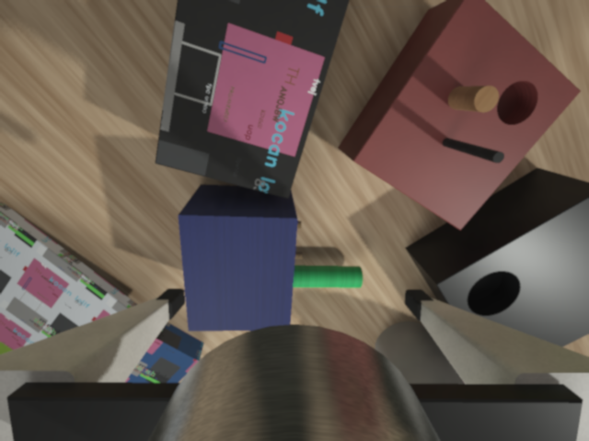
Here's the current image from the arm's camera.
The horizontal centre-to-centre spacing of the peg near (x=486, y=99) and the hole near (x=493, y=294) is 13.9 centimetres.
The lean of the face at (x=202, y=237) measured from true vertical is 90°.
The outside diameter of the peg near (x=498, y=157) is 0.5 centimetres.
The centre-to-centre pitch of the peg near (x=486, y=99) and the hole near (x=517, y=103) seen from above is 3.6 centimetres.
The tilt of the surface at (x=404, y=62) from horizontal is 90°.
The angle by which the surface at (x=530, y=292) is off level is 0°.
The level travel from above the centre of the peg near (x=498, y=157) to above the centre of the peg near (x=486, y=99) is 2.4 centimetres.
